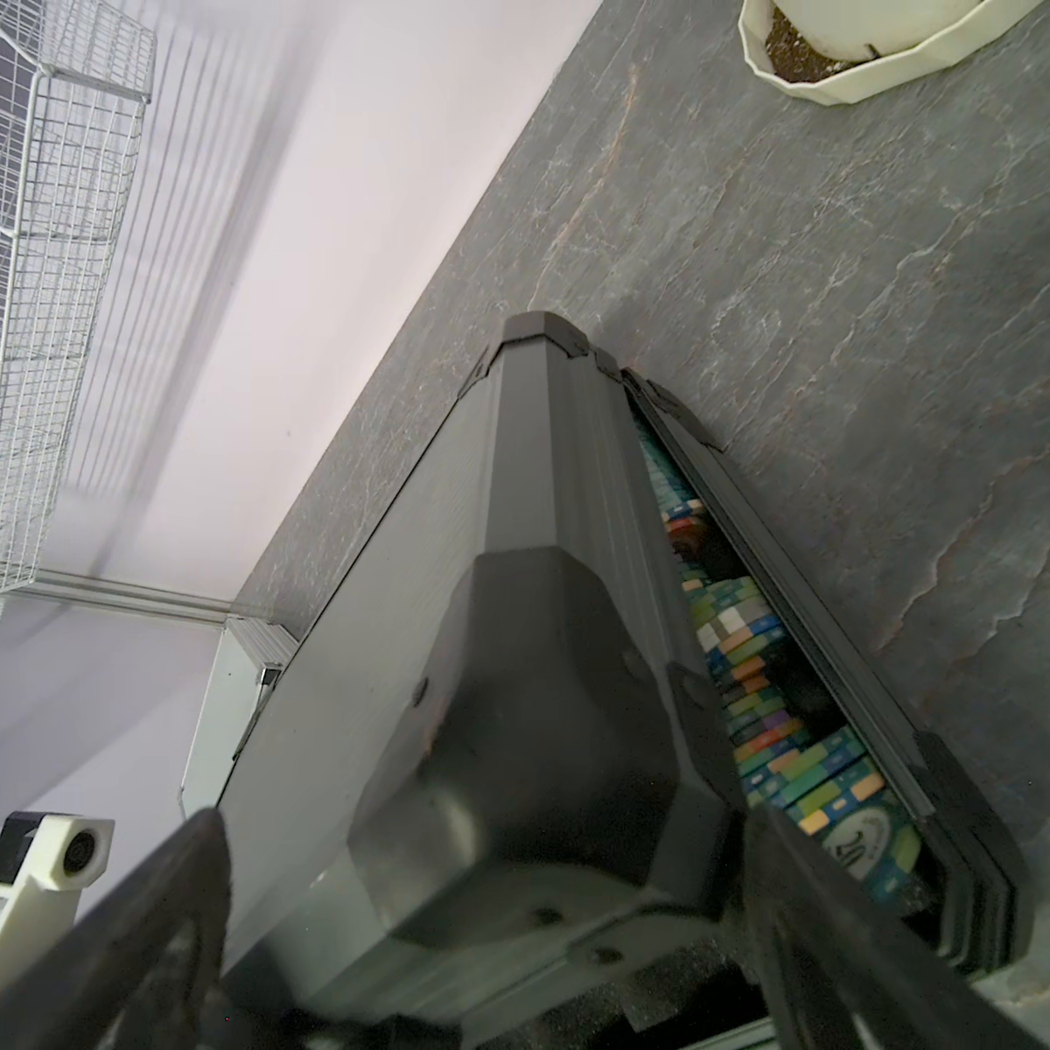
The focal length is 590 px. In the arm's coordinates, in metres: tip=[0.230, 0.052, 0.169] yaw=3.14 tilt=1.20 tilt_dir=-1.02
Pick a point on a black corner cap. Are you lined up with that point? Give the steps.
Black corner cap: at (518, 793)
Spot straight below the gripper: (482, 846)
Gap right in the image ≈ 0.017 m
Gap up in the image ≈ 0.007 m
Image right, in the arm's axes = (cos(yaw), sin(yaw)) = (cos(3.14), sin(3.14)) = (-1.000, 0.002)
Image up, in the arm's axes = (-sin(yaw), cos(yaw)) = (-0.002, -1.000)
Move = gap right × image right + gap up × image up = 0.017 × (-1.000, 0.002) + 0.007 × (-0.002, -1.000) = (-0.017, -0.007) m
Goal = tip + move = (0.230, 0.052) + (-0.017, -0.007) = (0.213, 0.045) m
Distance to move = √((-0.017)² + (-0.007)²) = 0.018 m
Lined up (within 0.02 m)? 0.018 < 0.02, so yes
